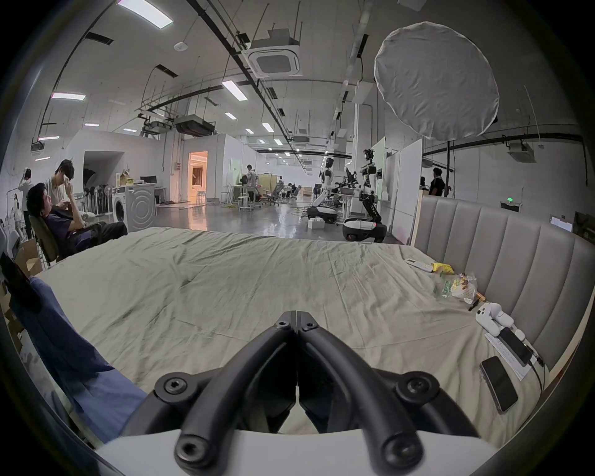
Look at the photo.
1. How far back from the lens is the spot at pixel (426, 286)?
About 0.53 m
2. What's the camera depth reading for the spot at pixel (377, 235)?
About 2.57 m
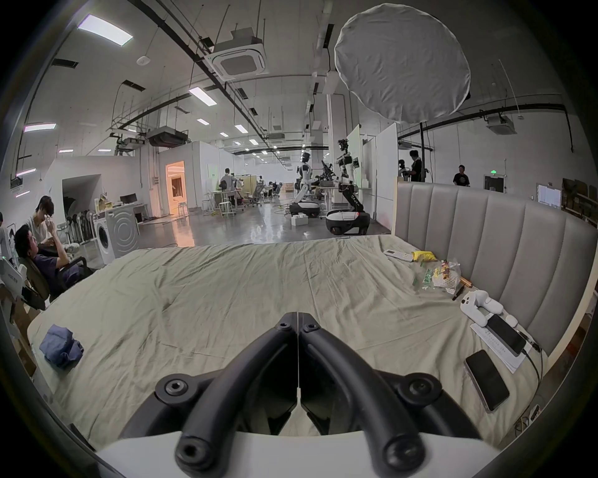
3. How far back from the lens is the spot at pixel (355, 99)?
About 4.80 m
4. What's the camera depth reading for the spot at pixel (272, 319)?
About 0.44 m
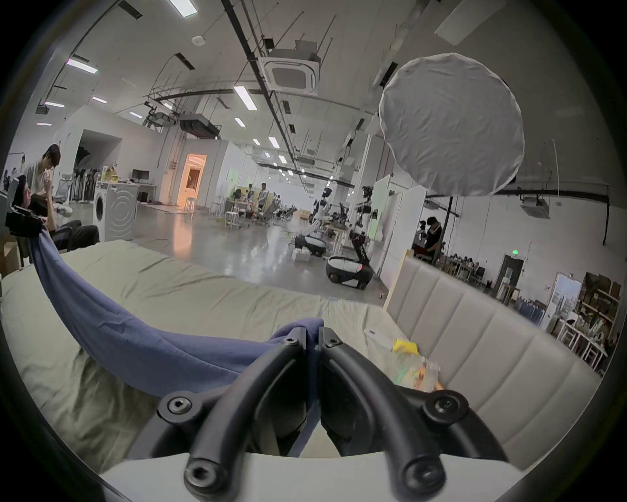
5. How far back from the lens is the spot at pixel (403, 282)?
About 0.92 m
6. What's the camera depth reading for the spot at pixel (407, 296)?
About 0.84 m
